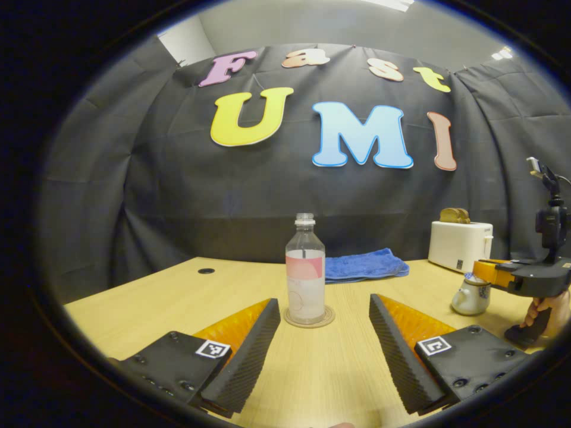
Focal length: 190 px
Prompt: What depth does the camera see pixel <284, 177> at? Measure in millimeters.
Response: 649 millimeters

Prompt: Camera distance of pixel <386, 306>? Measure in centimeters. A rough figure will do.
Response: 10 centimeters

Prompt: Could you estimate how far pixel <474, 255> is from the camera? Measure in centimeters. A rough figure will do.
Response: 32 centimeters

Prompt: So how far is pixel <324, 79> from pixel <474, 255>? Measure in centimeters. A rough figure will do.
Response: 97 centimeters

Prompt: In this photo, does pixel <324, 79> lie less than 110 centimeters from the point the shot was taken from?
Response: yes

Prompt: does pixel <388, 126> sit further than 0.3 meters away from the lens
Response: yes

